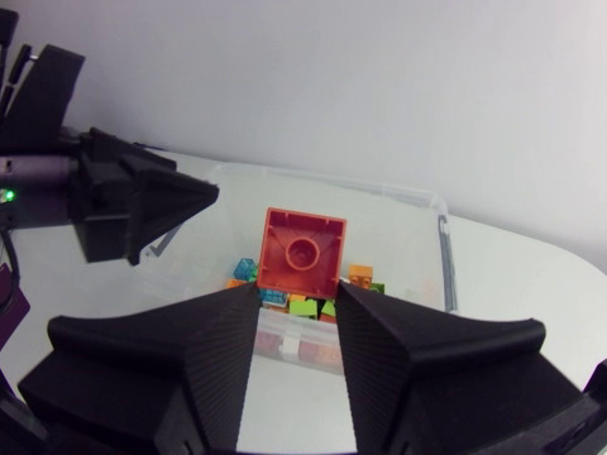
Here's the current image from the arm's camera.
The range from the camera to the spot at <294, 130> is 571 mm.
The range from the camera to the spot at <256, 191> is 357 mm.
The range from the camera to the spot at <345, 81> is 459 mm.
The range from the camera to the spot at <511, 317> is 358 mm.
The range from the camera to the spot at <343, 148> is 556 mm.
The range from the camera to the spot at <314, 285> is 109 mm.
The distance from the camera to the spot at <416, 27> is 345 mm.
